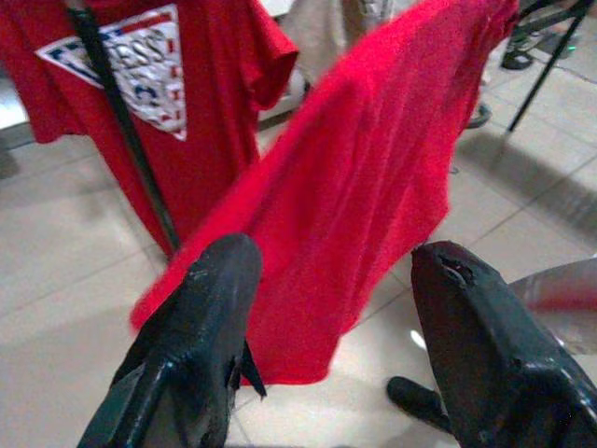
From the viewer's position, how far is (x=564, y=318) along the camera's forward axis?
1.423 ft

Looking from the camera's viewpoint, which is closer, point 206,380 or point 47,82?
point 206,380

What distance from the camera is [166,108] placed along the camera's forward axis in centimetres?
59.9

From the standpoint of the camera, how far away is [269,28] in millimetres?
470

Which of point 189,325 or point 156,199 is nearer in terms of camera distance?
point 189,325

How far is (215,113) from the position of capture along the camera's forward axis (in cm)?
59.4

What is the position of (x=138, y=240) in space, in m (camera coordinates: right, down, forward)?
(-0.465, 0.043, 1.082)

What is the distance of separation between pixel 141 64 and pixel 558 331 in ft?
2.127

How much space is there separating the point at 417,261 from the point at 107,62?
0.567 meters

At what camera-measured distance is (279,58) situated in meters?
0.494

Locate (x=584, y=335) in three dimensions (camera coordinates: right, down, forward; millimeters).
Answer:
(312, 121, 412)

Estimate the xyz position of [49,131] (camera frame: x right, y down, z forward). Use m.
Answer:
(-0.435, -0.164, 0.650)

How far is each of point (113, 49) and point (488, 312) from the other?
0.599 meters

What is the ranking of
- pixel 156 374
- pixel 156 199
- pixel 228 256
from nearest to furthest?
pixel 156 374 < pixel 228 256 < pixel 156 199

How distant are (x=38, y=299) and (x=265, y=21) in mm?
913

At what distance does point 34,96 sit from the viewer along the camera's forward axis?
1.950ft

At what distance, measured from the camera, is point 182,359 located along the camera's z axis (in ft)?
0.194

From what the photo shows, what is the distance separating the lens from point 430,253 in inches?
3.50

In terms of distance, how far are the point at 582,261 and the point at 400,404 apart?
54.9cm

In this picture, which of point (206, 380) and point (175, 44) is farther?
point (175, 44)

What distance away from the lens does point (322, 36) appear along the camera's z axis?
0.907 meters

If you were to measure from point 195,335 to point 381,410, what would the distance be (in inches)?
35.32

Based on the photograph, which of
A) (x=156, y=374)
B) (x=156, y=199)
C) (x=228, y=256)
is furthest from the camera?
(x=156, y=199)
